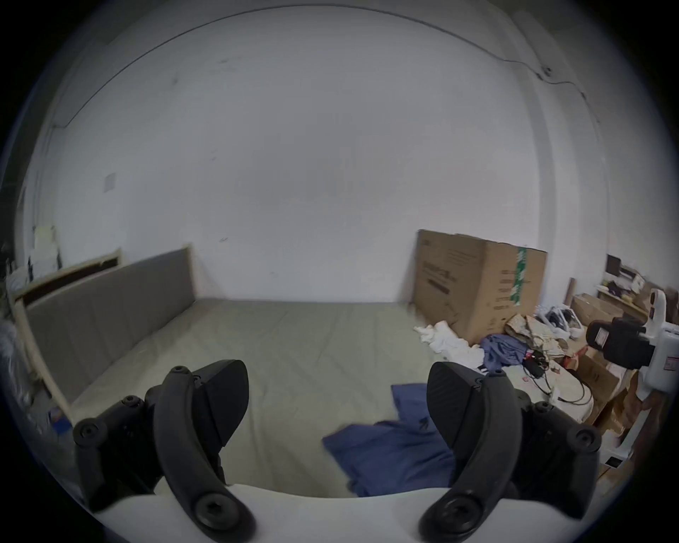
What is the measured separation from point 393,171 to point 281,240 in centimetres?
81.7

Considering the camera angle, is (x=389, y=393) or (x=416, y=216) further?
(x=416, y=216)

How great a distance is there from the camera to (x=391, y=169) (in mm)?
1116

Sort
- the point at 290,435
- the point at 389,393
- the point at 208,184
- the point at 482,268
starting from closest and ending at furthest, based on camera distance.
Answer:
the point at 290,435 < the point at 389,393 < the point at 482,268 < the point at 208,184

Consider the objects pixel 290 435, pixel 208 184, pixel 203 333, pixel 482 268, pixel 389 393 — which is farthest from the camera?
pixel 208 184

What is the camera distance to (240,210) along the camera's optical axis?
110.8cm

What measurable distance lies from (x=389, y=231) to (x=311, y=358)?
34.48 inches

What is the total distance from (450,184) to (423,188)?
0.754 ft

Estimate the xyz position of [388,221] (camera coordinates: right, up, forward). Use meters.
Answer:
(0.303, 0.317, 1.194)

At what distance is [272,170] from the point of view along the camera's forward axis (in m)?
1.066

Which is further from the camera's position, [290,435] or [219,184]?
[219,184]

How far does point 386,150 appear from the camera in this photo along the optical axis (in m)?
1.081

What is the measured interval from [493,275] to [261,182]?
1300 millimetres

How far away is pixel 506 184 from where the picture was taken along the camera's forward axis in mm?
1164

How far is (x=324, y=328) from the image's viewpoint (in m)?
0.944

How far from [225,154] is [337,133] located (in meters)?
0.722

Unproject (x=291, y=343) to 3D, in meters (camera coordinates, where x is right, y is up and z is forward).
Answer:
(-0.202, -0.301, 0.797)

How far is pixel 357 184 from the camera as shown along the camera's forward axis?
1126 millimetres

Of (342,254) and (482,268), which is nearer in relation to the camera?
(482,268)

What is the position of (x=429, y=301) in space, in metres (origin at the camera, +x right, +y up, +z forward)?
(0.522, -0.167, 1.090)

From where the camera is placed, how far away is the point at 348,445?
1.152 feet

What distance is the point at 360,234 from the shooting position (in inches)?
47.35

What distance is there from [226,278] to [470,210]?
176.0cm
